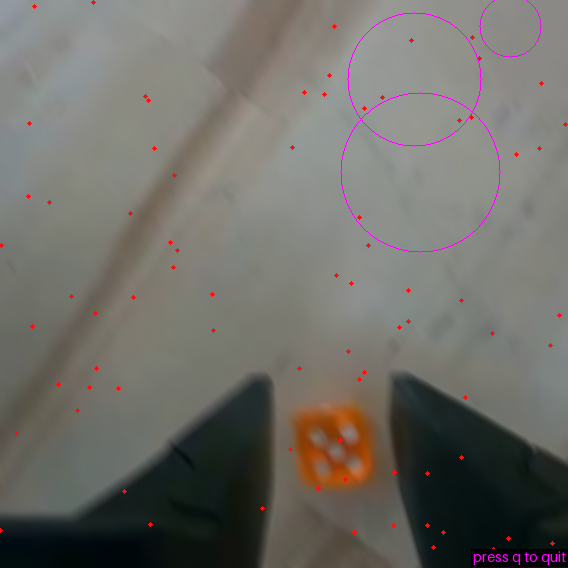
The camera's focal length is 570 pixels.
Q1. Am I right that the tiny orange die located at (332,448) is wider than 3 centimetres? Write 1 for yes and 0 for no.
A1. 0

